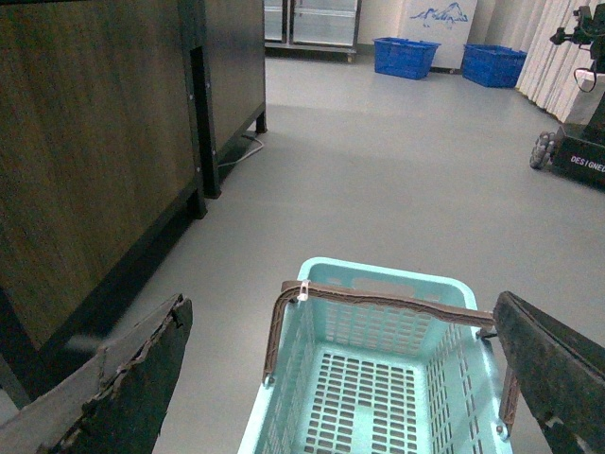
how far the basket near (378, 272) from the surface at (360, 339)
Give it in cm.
15.6 centimeters

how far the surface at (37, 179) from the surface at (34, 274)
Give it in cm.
13.6 centimeters

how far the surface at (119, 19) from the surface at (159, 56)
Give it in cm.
15.6 centimeters

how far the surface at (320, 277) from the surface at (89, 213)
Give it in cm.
41.6 centimeters

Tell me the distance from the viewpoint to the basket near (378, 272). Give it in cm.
65.0 centimeters

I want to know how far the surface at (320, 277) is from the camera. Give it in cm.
67.8 centimeters

